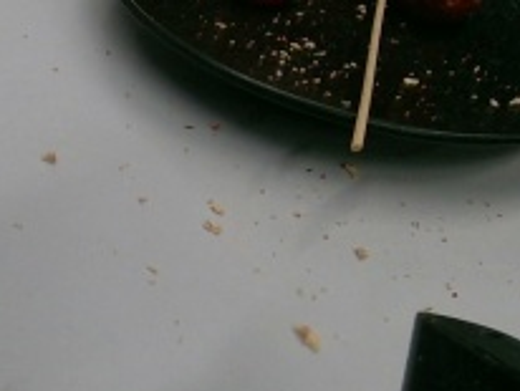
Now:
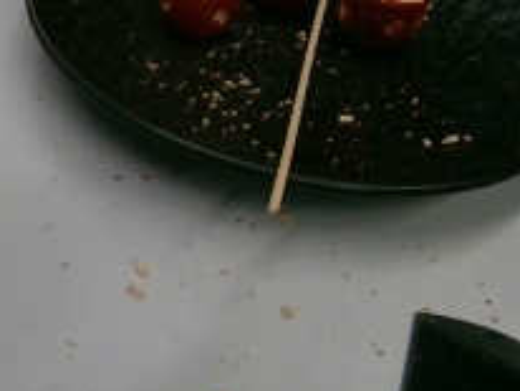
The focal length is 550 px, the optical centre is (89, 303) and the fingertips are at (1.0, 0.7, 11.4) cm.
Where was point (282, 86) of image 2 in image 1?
[346, 51]
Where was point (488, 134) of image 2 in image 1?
out of view
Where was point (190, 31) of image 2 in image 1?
[254, 0]
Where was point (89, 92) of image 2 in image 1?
[167, 38]
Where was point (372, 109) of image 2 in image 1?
[435, 75]
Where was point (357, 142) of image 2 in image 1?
[424, 101]
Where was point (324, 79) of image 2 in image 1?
[386, 47]
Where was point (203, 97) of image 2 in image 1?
[272, 54]
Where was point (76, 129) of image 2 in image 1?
[146, 82]
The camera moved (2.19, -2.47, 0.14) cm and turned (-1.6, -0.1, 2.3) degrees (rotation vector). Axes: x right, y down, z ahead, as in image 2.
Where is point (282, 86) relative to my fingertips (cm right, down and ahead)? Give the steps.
Match in image 1: (346, 51)
Lens distortion: small
Without the rotation = (346, 51) rotated by (1.6, 0.1, -2.3) degrees = (340, 22)
Parallax in y = 22 − 86 = -64 px
Pixels from centre = 22 − 303 = -281 px
Depth = (focal length × move down − pixels from centre × move ahead) / parallax = (550 × (-2.47) − (-281) × 0.14) / (-64) = (-1358.5 − (-39.34)) / (-64) = -1319.16 / (-64) = 20.6 cm
Right of the camera = (x − centre x) × depth / focal length = (282 − 89) × 20.6 / 550 = 7.2 cm
Down from the camera = (y − centre y) × depth / focal length = (86 − 303) × 20.6 / 550 = -8.1 cm
Offset = (right, down, depth) − fingertips = (7.2, -8.1, 20.6) − (1.0, 0.7, 11.4) = (6.2, -8.8, 9.2) cm
Would closing now pinch that exact spot? no
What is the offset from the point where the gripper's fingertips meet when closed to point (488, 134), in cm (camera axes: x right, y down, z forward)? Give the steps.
Match in image 1: out of view, so can't triangulate
Depth ≈ 17.8 cm
Right of the camera ≈ 13.1 cm
Down from the camera ≈ -5.5 cm
Offset = (right, down, depth) − fingertips = (13.1, -5.5, 17.8) − (1.0, 0.7, 11.4) = (12.1, -6.2, 6.4) cm
Would closing now pinch that exact spot? no
